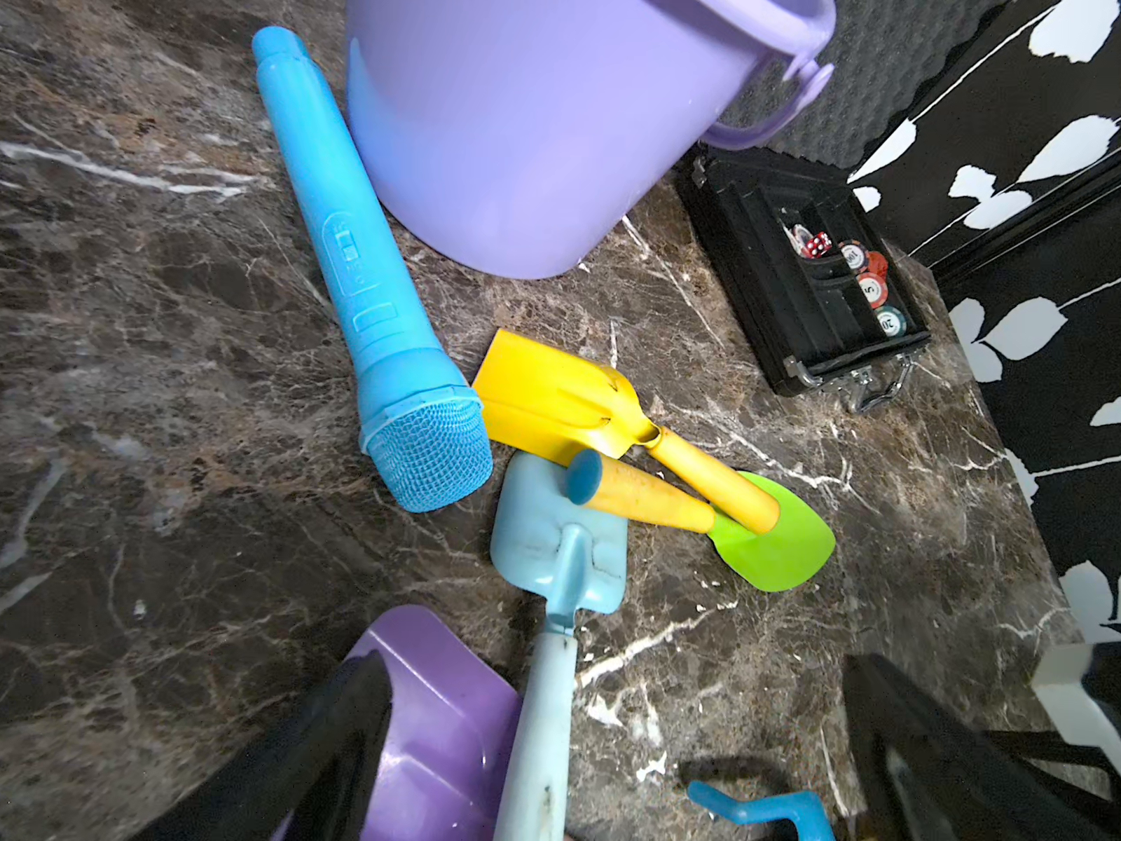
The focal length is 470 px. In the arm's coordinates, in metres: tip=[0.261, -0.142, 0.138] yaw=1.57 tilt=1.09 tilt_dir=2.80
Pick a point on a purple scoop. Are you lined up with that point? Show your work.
Purple scoop: at (433, 714)
Spot straight below the gripper: (455, 685)
Offset right in the image: about -0.005 m
Offset up in the image: about -0.009 m
Image right, in the arm's axes = (cos(yaw), sin(yaw)) = (cos(1.57), sin(1.57)) = (0.001, 1.000)
Image up, in the arm's axes = (-sin(yaw), cos(yaw)) = (-1.000, 0.001)
Move = offset right * image right + offset up * image up = -0.005 * (0.001, 1.000) + (-0.009) * (-1.000, 0.001) = (0.009, -0.005) m
Target = tip + move = (0.261, -0.142) + (0.009, -0.005) = (0.270, -0.147) m
Length of the move = sqrt(0.009^2 + (-0.005)^2) = 0.010 m
Lined up (within 0.02 m)? 0.010 < 0.02, so yes
